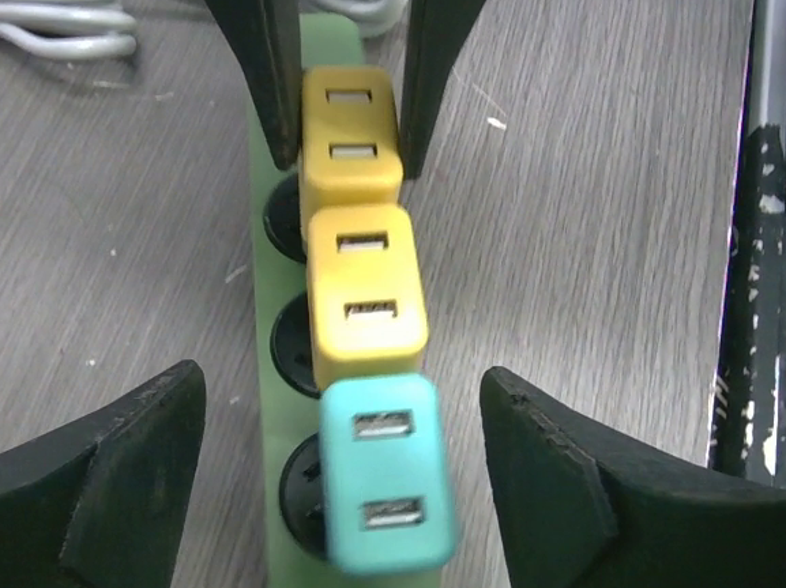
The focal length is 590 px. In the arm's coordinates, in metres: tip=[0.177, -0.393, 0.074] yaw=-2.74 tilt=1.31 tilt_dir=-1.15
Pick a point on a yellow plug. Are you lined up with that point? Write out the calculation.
Yellow plug: pixel (365, 290)
Where the gripper would land if lowered straight down: (341, 377)
Error right in the image ≈ 0.008 m
Error up in the image ≈ 0.013 m
Image right, in the arm's axes = (cos(yaw), sin(yaw)) = (cos(-2.74), sin(-2.74)) = (-0.920, -0.391)
Image up, in the arm's axes = (-sin(yaw), cos(yaw)) = (0.391, -0.920)
Move = error right · image right + error up · image up = 0.008 · (-0.920, -0.391) + 0.013 · (0.391, -0.920) = (-0.002, -0.015) m
Target = tip + move = (0.177, -0.393) + (-0.002, -0.015) = (0.175, -0.408) m
Distance to move = √((-0.002)² + (-0.015)²) = 0.015 m
Lined up (within 0.02 m)? 0.015 < 0.02, so yes
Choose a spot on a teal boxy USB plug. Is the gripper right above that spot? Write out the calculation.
Teal boxy USB plug: pixel (388, 501)
Where the gripper would land if lowered straight down: (341, 377)
Error right in the image ≈ 0.011 m
Error up in the image ≈ -0.032 m
Image right, in the arm's axes = (cos(yaw), sin(yaw)) = (cos(-2.74), sin(-2.74)) = (-0.920, -0.391)
Image up, in the arm's axes = (-sin(yaw), cos(yaw)) = (0.391, -0.920)
Move = error right · image right + error up · image up = 0.011 · (-0.920, -0.391) + (-0.032) · (0.391, -0.920) = (-0.023, 0.025) m
Target = tip + move = (0.177, -0.393) + (-0.023, 0.025) = (0.154, -0.368) m
Distance to move = √((-0.023)² + 0.025²) = 0.034 m
Lined up (within 0.02 m)? 0.034 ≥ 0.02, so no
